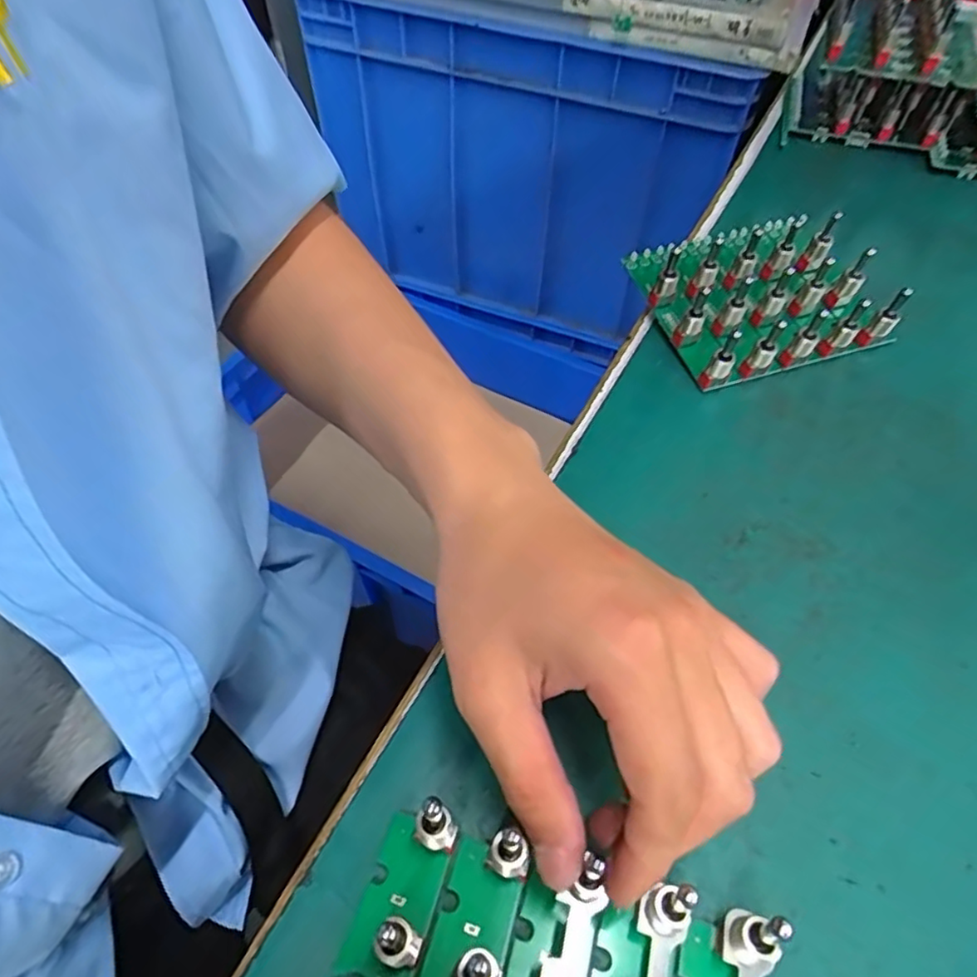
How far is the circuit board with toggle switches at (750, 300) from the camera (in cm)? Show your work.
Edge pixels: (672, 350), (910, 289)
True size ~ 14.4 cm
Size in the image = sqrt((910 - 672)**2 + (350 - 289)**2) = 246 px
Focal length ~ 620 px
Distance = focal length * true size / size in the image = 620 * 14.4 / 246 = 36.3 cm
